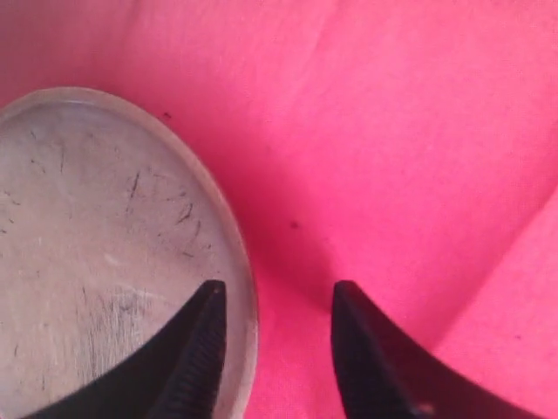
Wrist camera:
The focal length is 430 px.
- Is the claim 'the red cloth at <392, 131> is not on the left side of the photo' correct?
- Yes.
- If the robot shifts sideways to the camera's left, does it go away from or toward the round brown plate at <97, 253>?
- Toward.
